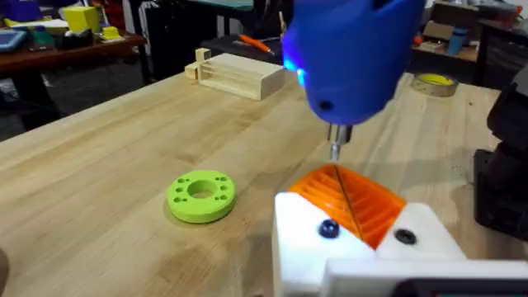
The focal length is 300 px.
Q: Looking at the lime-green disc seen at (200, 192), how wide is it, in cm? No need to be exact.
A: about 8 centimetres
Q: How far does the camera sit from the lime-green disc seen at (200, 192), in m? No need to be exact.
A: about 0.41 metres
